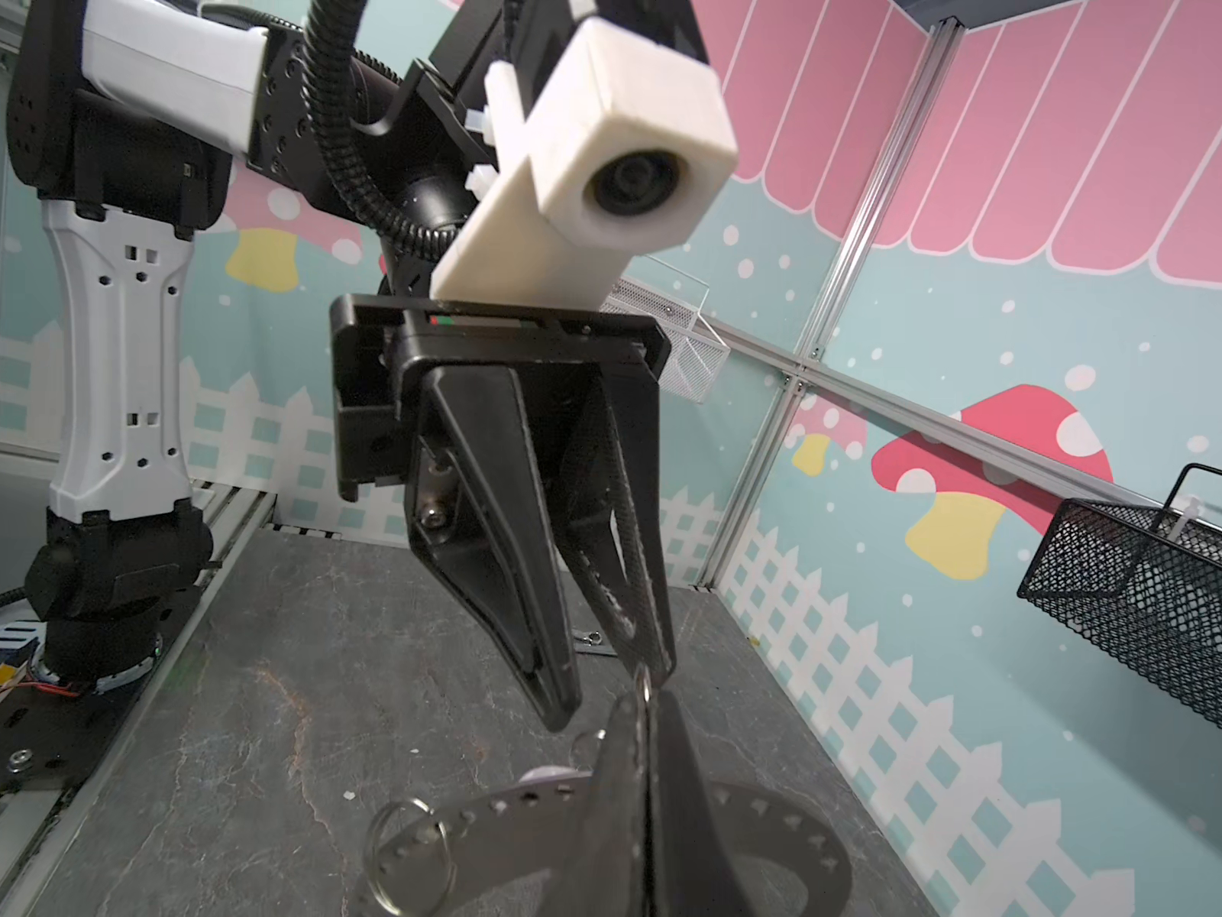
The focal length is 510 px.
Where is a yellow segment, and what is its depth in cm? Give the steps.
Pixel: (948, 539)
Edges: (941, 572), (964, 493)
Size in the image = √((964 - 941)² + (572 - 493)²) = 82 px
Physical size ≈ 9.7 cm
Distance = focal length · physical size / size in the image = 510 · 9.7 / 82 = 60.3 cm
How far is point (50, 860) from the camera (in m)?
0.310
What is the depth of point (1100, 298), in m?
0.562
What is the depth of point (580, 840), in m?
0.064
